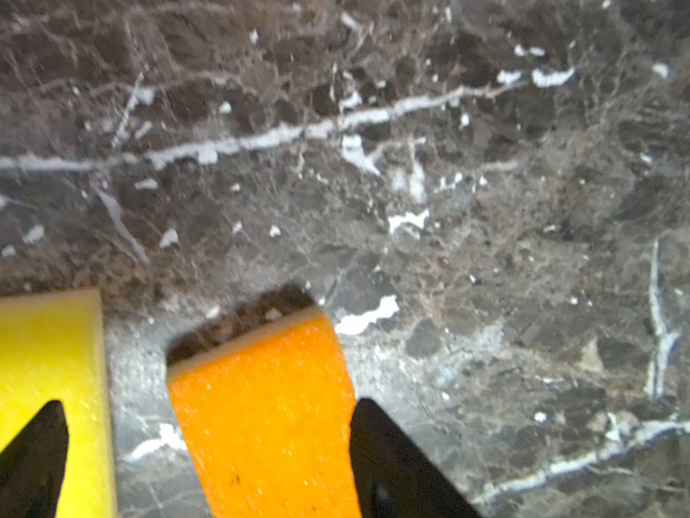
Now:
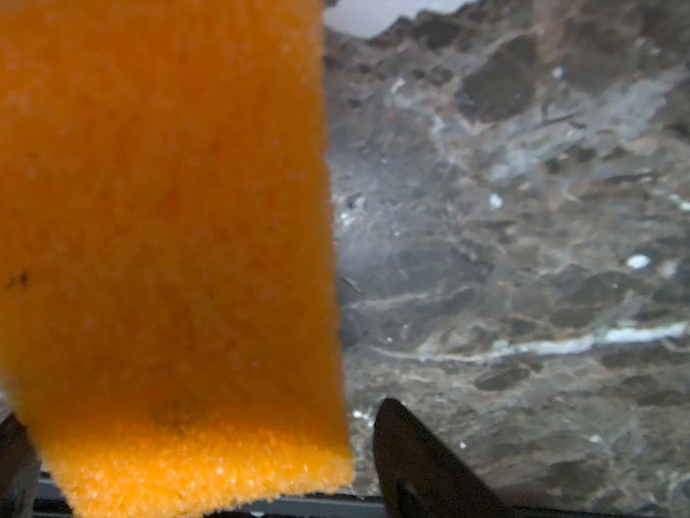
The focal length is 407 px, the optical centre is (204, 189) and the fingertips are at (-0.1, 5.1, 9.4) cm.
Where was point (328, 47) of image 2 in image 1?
[342, 339]
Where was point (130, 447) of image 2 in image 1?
out of view
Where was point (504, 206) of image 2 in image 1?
[451, 398]
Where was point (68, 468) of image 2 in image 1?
out of view
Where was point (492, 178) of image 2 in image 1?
[439, 384]
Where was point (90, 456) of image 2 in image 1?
out of view
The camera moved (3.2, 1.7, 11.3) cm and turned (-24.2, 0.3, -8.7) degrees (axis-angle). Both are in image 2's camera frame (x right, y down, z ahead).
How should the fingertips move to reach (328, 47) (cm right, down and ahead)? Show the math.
Match in image 1: (342, 339)
Lens distortion: small, but non-square pixels can throw off triangulation
Depth ≈ 7.8 cm
Right of the camera = (x - centre x) * depth / focal length = (328 - 204) * 7.8 / 407 = 2.4 cm
Down from the camera = (y - centre y) * depth / focal length = (47 - 189) * 7.8 / 407 = -2.7 cm
Offset = (right, down, depth) - fingertips = (2.4, -2.7, 7.8) - (-0.1, 5.1, 9.4) = (2.5, -7.8, -1.6) cm
Between the fingers? no
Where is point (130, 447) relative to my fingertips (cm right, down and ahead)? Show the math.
Match in image 1: out of view, so can't triangulate
Depth ≈ 8.2 cm
Right of the camera ≈ -1.5 cm
Down from the camera ≈ 4.9 cm
Offset = (right, down, depth) - fingertips = (-1.5, 4.9, 8.2) - (-0.1, 5.1, 9.4) = (-1.4, -0.2, -1.2) cm
Between the fingers? yes
